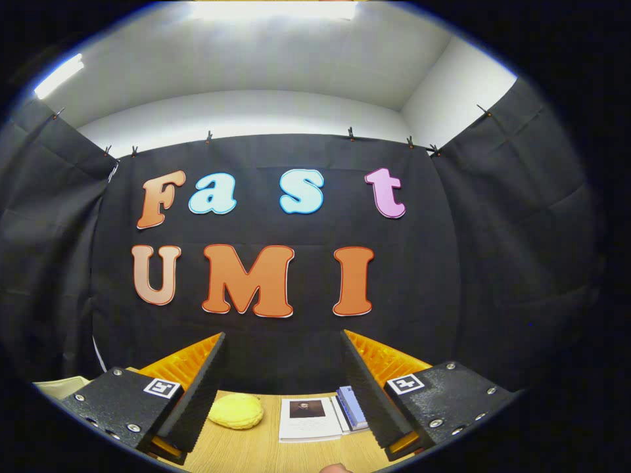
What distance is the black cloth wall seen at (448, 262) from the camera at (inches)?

30.1 inches

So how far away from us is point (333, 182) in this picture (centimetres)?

83.7 centimetres

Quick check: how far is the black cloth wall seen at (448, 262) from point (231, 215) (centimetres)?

90.8 centimetres

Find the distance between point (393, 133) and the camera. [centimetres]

142.5 centimetres

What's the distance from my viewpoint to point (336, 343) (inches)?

27.3 inches

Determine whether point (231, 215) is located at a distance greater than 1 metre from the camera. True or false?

False

